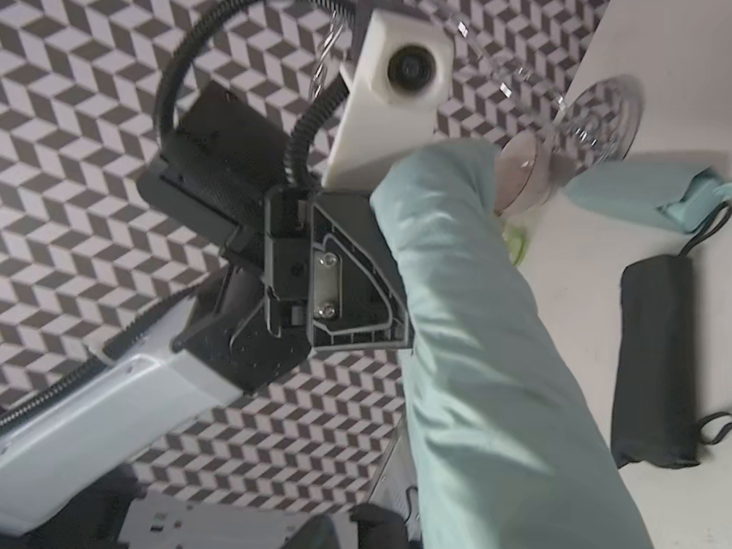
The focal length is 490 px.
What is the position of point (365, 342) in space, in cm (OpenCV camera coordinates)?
(0.3, 2.8, 22.5)

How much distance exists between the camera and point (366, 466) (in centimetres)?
89.1

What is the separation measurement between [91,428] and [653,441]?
38.4 centimetres

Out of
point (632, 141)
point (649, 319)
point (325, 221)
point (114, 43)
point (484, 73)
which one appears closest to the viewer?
point (325, 221)

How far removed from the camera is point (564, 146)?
0.625 meters

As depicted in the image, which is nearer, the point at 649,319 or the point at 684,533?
the point at 684,533

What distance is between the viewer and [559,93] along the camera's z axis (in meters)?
0.704

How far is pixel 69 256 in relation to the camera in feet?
2.265

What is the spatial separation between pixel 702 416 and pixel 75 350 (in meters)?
0.719

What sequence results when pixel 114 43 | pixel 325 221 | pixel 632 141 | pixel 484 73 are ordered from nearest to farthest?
pixel 325 221, pixel 632 141, pixel 114 43, pixel 484 73

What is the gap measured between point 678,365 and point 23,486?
46.0 centimetres

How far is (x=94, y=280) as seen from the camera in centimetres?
70.4

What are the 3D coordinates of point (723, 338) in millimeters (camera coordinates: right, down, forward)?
(287, 51, 340)

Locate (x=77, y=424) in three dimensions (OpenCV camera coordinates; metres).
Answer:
(-0.164, 0.083, 0.358)

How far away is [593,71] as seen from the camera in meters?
0.625

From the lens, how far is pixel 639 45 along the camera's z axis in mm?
552

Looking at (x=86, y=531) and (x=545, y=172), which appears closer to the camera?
(x=86, y=531)

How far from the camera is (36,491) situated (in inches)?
14.91

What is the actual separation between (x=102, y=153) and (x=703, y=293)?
66.1 cm

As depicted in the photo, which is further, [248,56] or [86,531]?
[248,56]

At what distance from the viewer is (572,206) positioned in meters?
0.573

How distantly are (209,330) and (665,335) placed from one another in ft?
1.125
